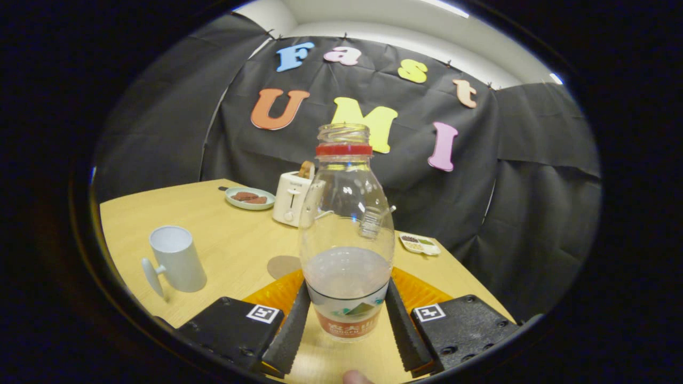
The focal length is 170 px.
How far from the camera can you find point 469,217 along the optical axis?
2.711ft

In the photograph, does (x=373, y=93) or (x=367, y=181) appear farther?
(x=373, y=93)

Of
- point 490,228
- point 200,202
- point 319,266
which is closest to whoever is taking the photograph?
point 319,266

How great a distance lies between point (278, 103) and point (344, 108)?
0.38 meters

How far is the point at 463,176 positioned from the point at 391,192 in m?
0.44

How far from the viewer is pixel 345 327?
0.335ft

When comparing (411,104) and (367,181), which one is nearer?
(367,181)

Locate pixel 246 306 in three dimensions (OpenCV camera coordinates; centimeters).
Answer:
(-5.5, 6.8, 6.6)

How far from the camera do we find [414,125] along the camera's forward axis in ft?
2.56

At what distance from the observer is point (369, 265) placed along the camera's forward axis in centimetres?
9.3

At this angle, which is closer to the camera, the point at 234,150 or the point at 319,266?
the point at 319,266

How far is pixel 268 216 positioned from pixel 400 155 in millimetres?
656

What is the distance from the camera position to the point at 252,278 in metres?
0.27

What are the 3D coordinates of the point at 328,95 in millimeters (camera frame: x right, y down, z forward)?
(-93, -635, 777)

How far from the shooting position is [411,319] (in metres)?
0.07

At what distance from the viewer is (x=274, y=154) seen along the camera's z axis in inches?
32.18

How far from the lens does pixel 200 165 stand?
0.83 m

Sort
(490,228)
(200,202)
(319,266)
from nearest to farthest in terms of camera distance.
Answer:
(319,266) → (200,202) → (490,228)

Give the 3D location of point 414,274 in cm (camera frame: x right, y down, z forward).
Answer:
(18.9, 24.2, 41.9)

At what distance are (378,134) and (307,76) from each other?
610 millimetres

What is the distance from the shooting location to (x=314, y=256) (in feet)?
0.32

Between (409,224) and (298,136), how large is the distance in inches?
30.13

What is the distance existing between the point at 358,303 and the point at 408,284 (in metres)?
0.04
